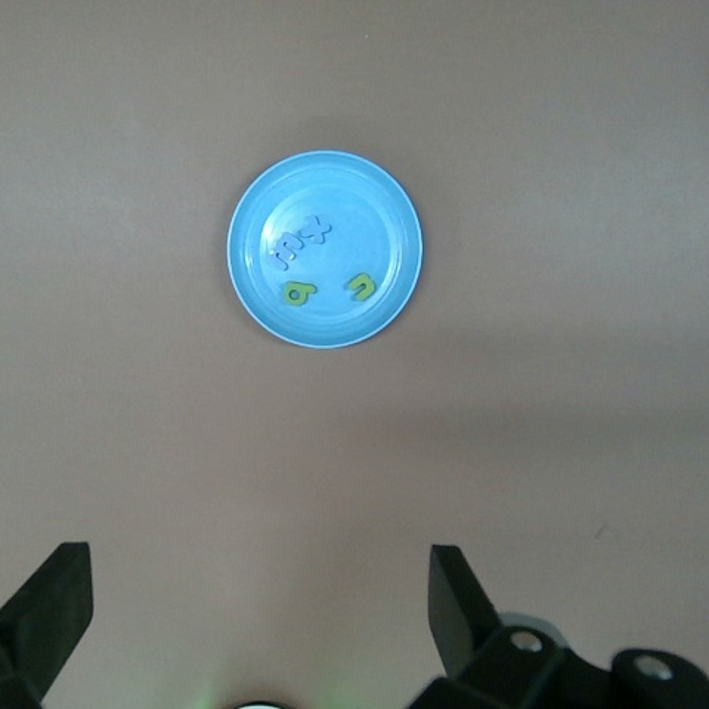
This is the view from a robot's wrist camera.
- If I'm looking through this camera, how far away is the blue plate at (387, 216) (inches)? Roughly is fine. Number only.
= 23
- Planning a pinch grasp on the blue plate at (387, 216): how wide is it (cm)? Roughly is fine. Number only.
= 20
